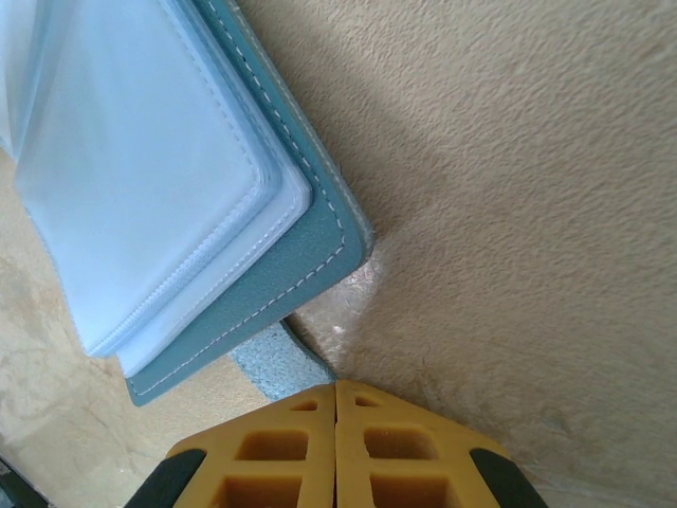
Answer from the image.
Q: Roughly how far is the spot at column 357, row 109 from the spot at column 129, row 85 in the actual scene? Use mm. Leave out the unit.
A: 48
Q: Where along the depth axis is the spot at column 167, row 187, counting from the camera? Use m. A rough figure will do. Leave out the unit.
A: 0.08
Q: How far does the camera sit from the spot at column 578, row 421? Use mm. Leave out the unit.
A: 67
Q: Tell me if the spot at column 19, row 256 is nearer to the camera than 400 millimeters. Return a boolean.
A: True
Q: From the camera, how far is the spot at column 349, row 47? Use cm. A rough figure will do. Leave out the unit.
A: 6
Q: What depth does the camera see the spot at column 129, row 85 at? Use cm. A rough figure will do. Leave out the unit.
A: 8
